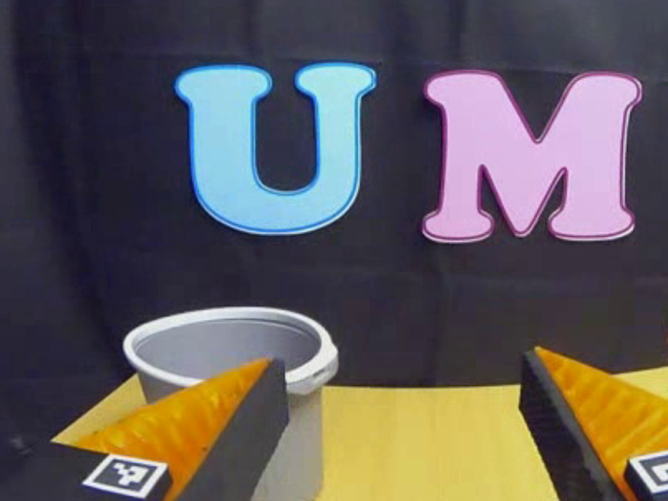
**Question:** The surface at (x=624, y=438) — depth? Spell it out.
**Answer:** Eighty-two millimetres

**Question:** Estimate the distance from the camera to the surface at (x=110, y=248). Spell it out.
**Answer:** Six hundred fifty-five millimetres

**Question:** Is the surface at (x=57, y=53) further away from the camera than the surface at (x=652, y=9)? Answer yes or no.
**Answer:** Yes

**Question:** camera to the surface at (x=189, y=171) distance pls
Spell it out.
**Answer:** Six hundred twenty millimetres

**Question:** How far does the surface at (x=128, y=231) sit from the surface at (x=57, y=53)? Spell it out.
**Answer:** Two hundred eighty-five millimetres

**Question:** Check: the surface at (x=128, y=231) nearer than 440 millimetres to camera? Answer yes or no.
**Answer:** No

